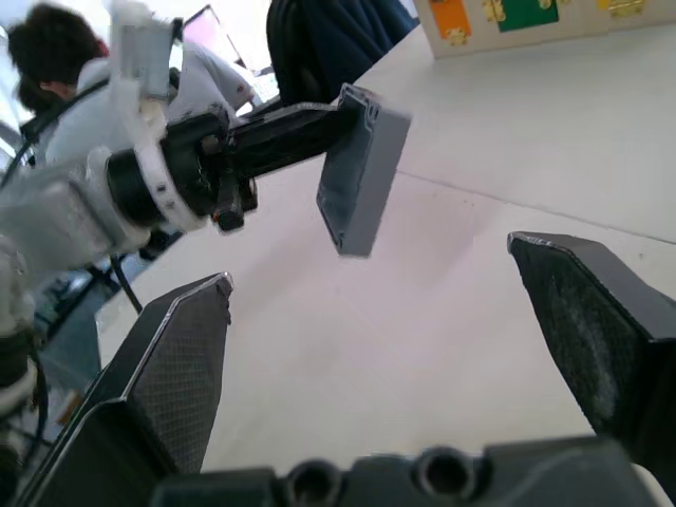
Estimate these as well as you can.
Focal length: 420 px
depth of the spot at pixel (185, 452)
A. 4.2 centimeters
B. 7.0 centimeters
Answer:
B
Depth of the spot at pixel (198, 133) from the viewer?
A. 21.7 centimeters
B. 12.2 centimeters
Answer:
A
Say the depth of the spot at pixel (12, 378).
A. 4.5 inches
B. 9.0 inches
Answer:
B
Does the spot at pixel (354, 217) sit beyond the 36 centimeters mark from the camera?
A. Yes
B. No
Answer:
B
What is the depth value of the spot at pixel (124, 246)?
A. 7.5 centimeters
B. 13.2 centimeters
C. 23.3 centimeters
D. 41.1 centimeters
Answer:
C
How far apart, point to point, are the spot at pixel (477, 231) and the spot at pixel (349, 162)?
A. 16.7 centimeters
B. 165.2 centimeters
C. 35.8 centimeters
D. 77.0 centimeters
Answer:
A
